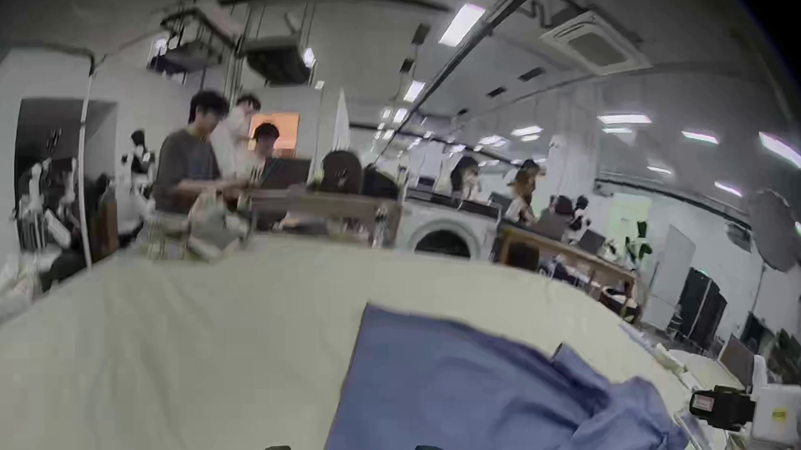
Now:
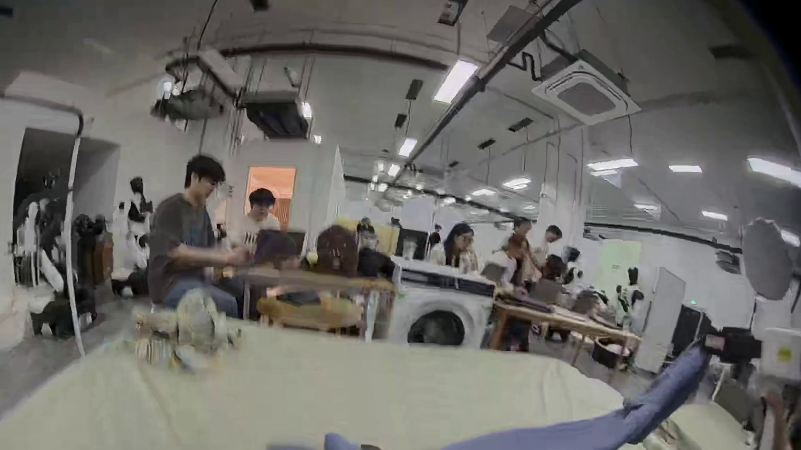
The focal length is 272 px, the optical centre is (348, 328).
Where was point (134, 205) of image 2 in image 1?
[136, 157]
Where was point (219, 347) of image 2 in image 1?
[231, 242]
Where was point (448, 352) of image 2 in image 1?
[453, 260]
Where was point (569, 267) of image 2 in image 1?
[577, 214]
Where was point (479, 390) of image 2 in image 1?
[484, 284]
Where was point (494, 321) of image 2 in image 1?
[500, 245]
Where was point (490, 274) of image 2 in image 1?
[496, 202]
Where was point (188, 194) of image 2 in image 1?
[192, 128]
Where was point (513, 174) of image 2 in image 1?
[523, 123]
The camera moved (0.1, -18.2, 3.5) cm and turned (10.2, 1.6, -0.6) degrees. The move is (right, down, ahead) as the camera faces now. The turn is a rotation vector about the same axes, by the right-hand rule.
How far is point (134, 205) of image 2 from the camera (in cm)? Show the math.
In image 1: (136, 157)
Lens distortion: too large to triangulate
Estimated depth ≈ 242.4 cm
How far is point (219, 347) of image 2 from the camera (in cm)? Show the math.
In image 1: (231, 242)
Lens distortion: too large to triangulate
Estimated depth ≈ 72.7 cm
